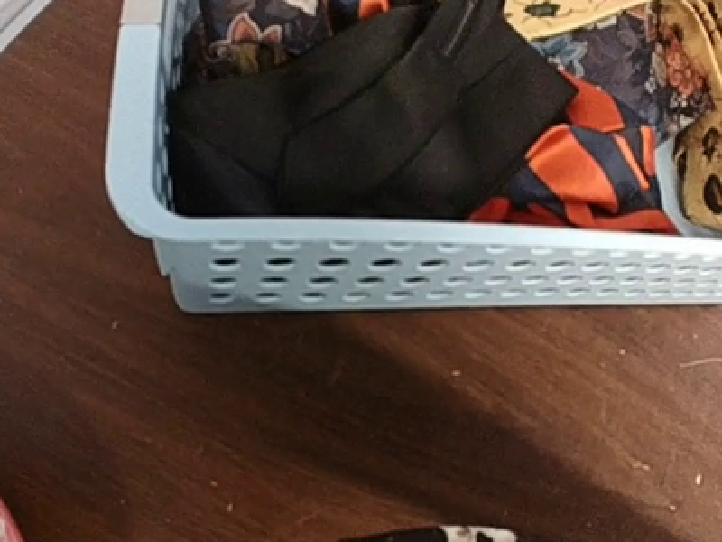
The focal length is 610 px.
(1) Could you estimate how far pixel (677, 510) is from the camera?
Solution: 22.8 centimeters.
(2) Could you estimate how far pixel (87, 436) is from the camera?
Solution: 18.2 centimeters.
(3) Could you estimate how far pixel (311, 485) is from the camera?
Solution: 19.5 centimeters.
